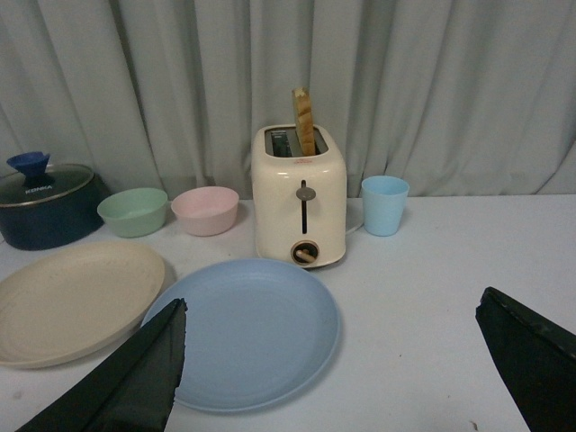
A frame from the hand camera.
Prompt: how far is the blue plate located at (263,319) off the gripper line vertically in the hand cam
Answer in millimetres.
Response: 255 mm down.

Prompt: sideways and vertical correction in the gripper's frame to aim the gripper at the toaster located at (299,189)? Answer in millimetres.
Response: 4 mm right and 120 mm down.

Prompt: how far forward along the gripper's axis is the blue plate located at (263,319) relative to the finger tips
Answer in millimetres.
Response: Roughly 243 mm.

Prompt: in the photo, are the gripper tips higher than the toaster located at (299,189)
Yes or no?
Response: No.

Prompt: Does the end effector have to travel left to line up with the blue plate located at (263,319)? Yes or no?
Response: Yes.

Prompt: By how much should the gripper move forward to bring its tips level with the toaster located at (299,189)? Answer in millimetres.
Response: Roughly 328 mm.

